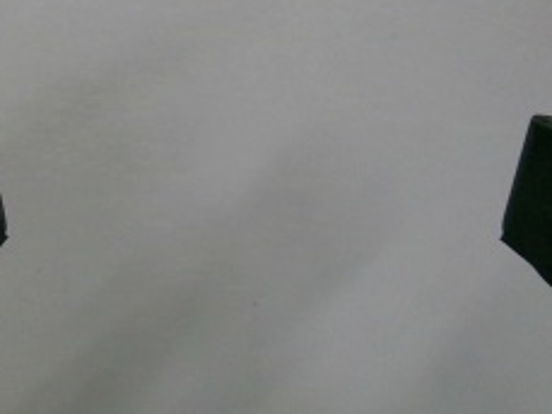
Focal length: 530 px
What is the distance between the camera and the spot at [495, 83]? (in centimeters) around 20.8cm
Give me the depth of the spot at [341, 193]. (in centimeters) around 18.0cm
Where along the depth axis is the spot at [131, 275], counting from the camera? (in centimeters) around 15.8cm
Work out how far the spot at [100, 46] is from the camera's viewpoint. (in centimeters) around 18.8cm
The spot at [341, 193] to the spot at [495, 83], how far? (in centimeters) around 8.1cm
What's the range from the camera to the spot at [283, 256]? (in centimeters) around 16.8cm
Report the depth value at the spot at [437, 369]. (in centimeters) around 16.2cm
